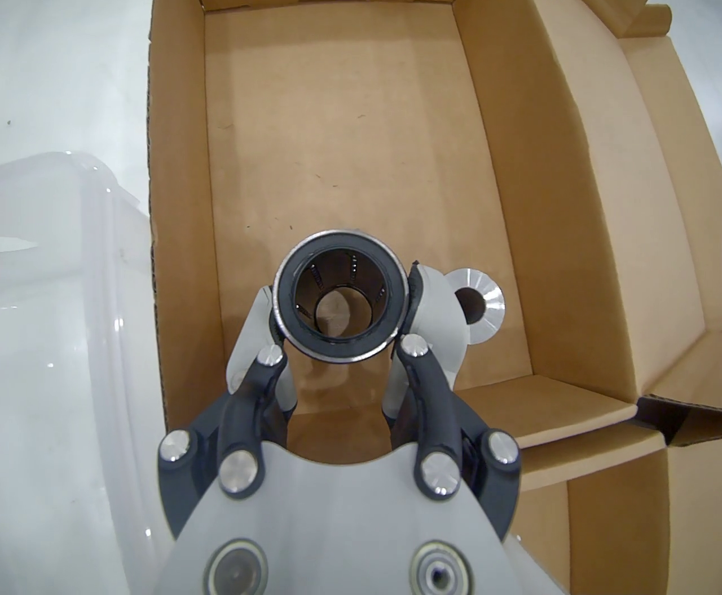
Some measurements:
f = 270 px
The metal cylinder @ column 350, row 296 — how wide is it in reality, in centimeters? 5.3 cm
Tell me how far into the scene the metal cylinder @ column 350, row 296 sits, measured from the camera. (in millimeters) 178 mm
